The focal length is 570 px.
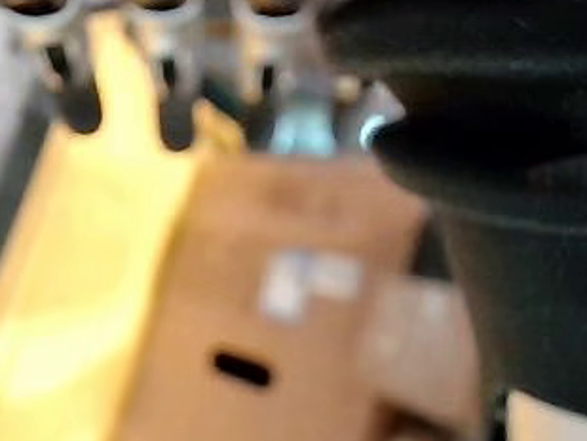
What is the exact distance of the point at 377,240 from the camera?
50.1 cm

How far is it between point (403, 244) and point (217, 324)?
188mm

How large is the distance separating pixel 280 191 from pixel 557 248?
498mm

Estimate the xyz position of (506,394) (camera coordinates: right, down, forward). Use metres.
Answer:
(0.028, 0.024, 0.083)

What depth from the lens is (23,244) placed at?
50.6 cm

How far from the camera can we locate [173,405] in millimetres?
545

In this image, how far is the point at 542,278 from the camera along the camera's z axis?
6.9 centimetres

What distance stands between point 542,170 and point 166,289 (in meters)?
0.565

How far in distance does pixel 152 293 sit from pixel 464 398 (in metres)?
0.334

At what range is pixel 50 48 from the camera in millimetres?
128

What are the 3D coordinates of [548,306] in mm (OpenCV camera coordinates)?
(28, 10, 71)

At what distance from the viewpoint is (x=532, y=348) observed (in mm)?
75

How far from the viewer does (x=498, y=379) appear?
0.270 feet

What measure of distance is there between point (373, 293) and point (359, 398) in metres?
0.085

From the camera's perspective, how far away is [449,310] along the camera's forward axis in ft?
1.381

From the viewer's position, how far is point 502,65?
5.4 cm

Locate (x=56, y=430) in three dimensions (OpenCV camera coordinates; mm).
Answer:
(-231, 207, 523)
